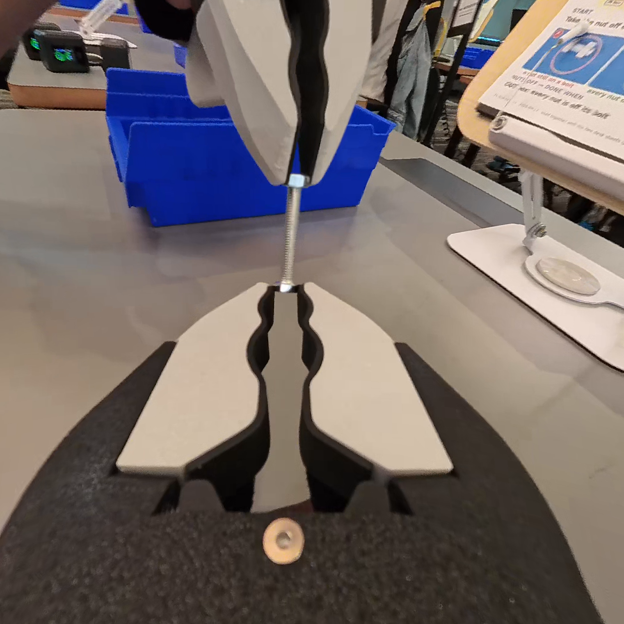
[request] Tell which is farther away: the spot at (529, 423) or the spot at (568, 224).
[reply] the spot at (568, 224)
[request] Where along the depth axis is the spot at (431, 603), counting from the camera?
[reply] 4.4 cm
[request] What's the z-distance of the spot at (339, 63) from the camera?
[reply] 12.2 cm
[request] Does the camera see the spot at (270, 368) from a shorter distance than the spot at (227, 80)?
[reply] no
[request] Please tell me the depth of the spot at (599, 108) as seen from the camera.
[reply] 27.5 cm
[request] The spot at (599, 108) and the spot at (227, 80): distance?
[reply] 31.2 cm
